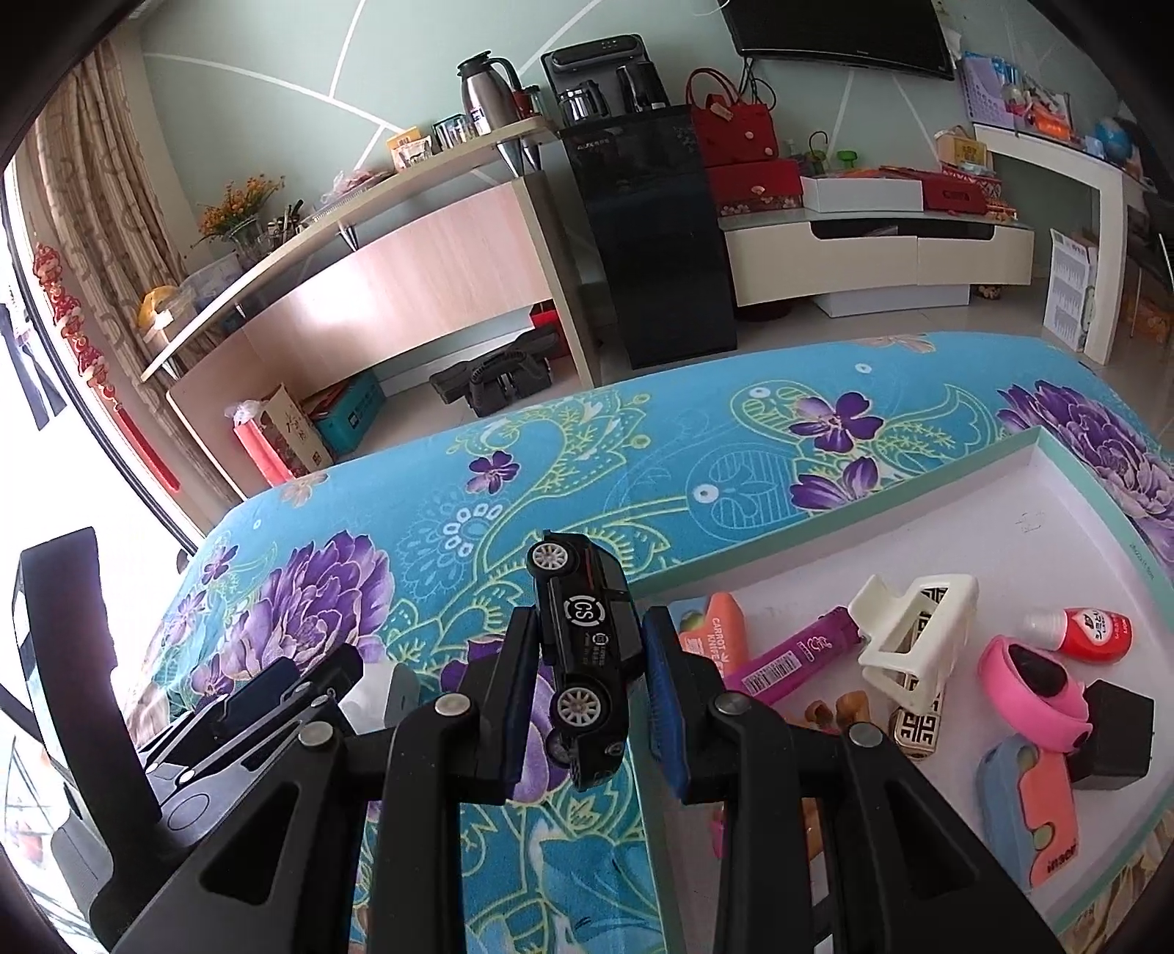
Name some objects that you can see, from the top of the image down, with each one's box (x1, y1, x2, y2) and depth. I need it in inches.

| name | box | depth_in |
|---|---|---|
| black mini fridge | [561, 106, 737, 368] | 34.4 |
| white cardboard tray | [801, 175, 924, 213] | 35.7 |
| white plastic clip | [847, 574, 979, 716] | 5.7 |
| purple tube | [723, 606, 861, 704] | 5.9 |

